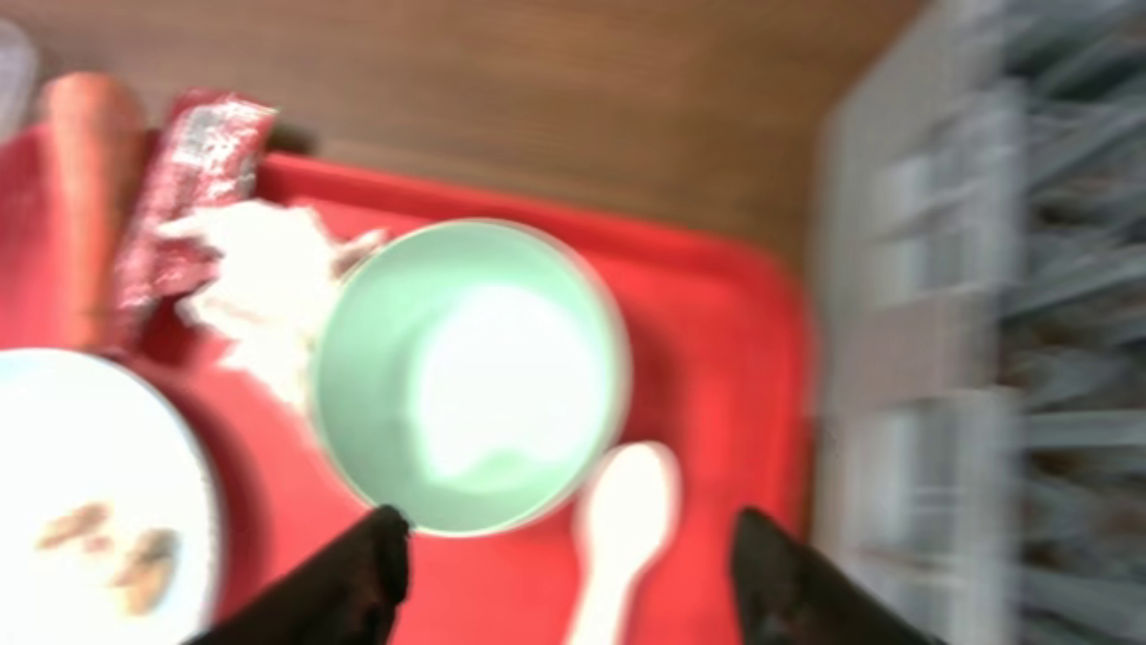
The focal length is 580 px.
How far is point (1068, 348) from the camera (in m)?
0.247
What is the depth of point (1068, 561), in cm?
23.0
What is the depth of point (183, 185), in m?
0.265
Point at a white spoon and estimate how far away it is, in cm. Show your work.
Pixel: (631, 498)
Edges: (578, 539), (661, 549)
Size in pixels = sqrt((661 - 578)**2 + (549 - 539)**2) = 84 px
Real size ~ 3.6 cm
Depth = focal length * real size / size in pixels = 580 * 3.6 / 84 = 24.9 cm
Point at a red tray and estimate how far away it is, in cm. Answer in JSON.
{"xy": [709, 303], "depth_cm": 27.1}
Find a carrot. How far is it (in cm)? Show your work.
Pixel: (94, 113)
Edges: (92, 73), (102, 324)
Size in pixels = sqrt((102 - 92)**2 + (324 - 73)**2) = 251 px
Real size ~ 11.1 cm
Depth = focal length * real size / size in pixels = 580 * 11.1 / 251 = 25.6 cm
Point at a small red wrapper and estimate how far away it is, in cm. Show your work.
Pixel: (201, 172)
Edges: (137, 339), (233, 94)
Size in pixels = sqrt((233 - 137)**2 + (339 - 94)**2) = 263 px
Real size ~ 12.5 cm
Depth = focal length * real size / size in pixels = 580 * 12.5 / 263 = 27.6 cm
